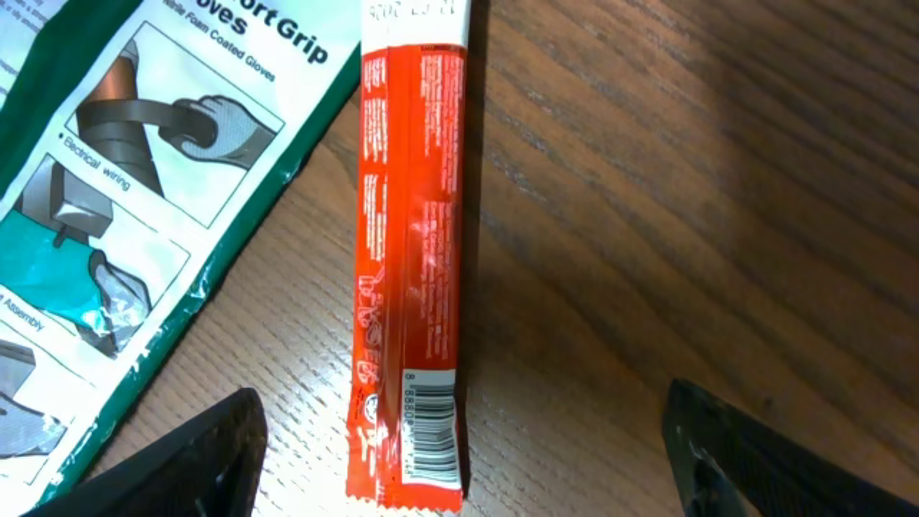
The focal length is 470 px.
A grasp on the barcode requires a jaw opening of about 1.3 cm.
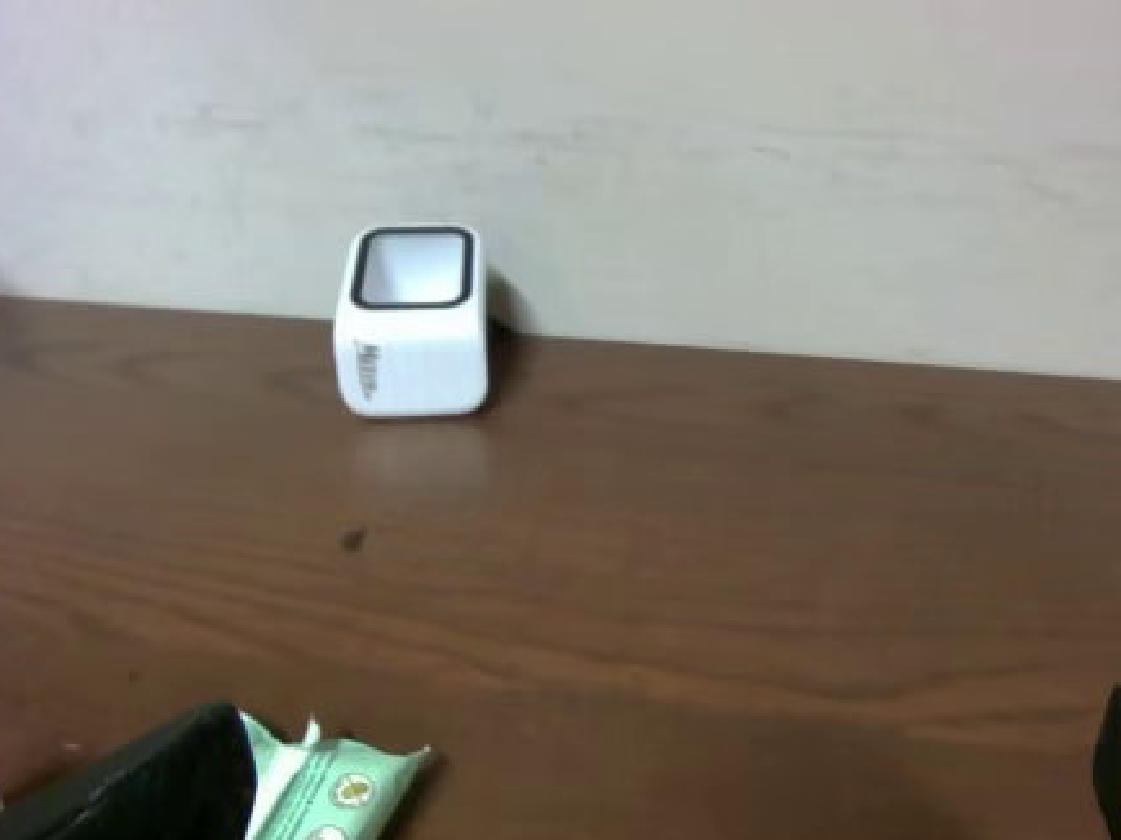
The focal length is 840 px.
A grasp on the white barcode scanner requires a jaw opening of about 8.7 cm.
